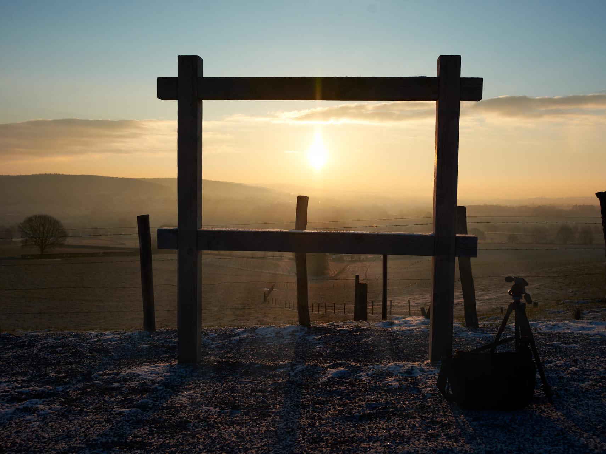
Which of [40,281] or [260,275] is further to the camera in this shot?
[260,275]

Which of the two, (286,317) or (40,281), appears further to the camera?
(40,281)

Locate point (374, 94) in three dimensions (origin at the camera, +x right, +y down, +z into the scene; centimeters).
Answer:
(75, -139, 442)

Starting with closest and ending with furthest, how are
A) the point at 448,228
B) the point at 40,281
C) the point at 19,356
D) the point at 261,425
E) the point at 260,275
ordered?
the point at 261,425
the point at 448,228
the point at 19,356
the point at 40,281
the point at 260,275

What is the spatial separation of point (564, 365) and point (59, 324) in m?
19.6

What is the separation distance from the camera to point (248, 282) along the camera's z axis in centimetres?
3278

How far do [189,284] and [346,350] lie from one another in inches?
86.5

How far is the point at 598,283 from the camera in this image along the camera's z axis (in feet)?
65.1

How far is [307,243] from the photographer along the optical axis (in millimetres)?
4504

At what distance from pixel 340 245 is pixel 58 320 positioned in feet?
64.3

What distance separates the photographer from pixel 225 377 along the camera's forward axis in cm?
440

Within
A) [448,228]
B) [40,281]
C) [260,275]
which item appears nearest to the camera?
[448,228]

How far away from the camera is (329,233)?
4.45 metres

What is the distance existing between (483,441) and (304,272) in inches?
216

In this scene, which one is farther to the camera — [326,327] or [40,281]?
[40,281]

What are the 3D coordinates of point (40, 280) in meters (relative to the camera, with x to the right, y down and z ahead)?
(-19.03, 3.88, 31.21)

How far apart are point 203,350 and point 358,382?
2.43 metres

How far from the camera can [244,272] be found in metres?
42.2

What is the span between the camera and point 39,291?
1097 inches

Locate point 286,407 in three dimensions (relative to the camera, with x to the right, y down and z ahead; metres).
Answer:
(-0.14, 1.54, 3.62)

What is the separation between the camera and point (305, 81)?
4516 mm

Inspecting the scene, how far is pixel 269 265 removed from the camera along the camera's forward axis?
48249mm

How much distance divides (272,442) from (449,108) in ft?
11.4
